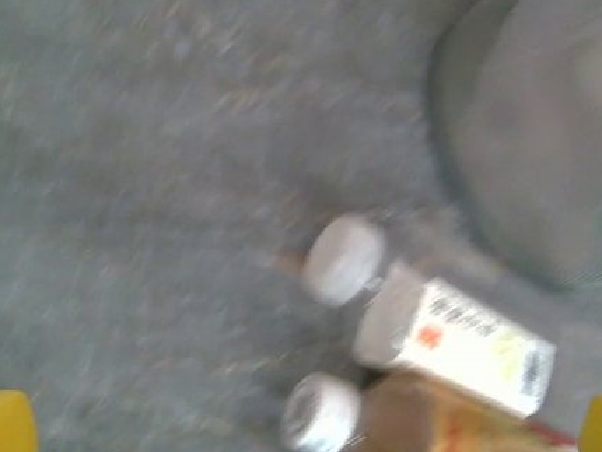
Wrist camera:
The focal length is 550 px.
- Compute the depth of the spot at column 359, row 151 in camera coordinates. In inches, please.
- 12 inches
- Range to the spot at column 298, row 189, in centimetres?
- 29 centimetres
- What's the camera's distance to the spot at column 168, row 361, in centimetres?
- 24 centimetres
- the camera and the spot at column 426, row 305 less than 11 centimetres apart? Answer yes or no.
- No
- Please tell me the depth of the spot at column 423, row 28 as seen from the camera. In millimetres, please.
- 366 millimetres
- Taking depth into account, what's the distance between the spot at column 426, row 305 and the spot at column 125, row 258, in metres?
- 0.14 metres
